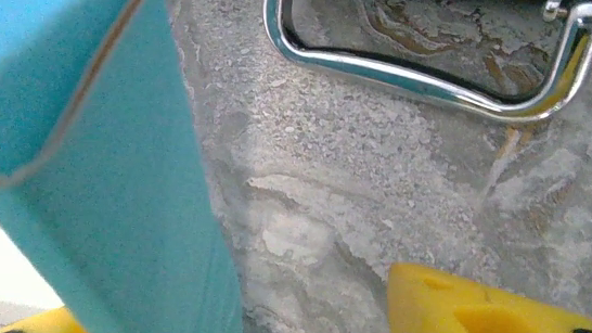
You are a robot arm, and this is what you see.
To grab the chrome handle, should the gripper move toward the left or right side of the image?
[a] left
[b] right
b

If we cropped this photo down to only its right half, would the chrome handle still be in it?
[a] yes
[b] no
a

